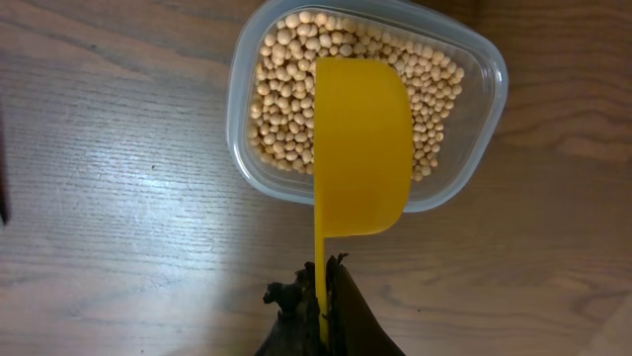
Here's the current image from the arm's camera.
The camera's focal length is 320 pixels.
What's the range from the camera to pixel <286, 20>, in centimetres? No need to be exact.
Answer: Approx. 16 cm
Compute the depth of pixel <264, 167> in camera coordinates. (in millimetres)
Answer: Approx. 192 mm
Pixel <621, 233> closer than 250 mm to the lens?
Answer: No
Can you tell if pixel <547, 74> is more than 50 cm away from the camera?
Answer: No
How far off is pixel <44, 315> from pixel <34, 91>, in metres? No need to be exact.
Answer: Approx. 0.21 m
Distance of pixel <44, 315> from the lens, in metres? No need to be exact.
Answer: Approx. 0.29 m
